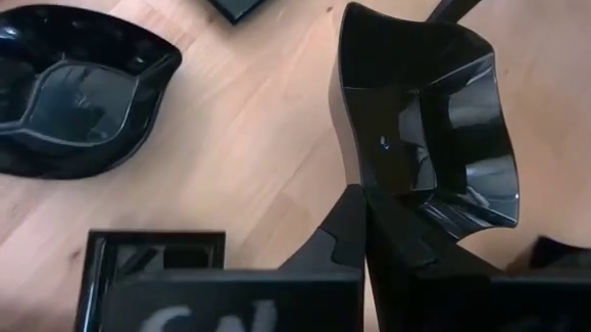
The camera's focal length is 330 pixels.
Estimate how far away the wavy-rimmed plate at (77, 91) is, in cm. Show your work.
Physical size: about 8.2 cm
Opposite edges: (90, 10), (90, 176)
Size in the image = 176 - 10 = 166 px
Distance from the camera = focal length * physical size / size in the image = 330 * 8.2 / 166 = 16.3 cm
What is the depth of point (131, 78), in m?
0.18
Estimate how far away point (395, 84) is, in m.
0.15
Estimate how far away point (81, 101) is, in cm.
17.2
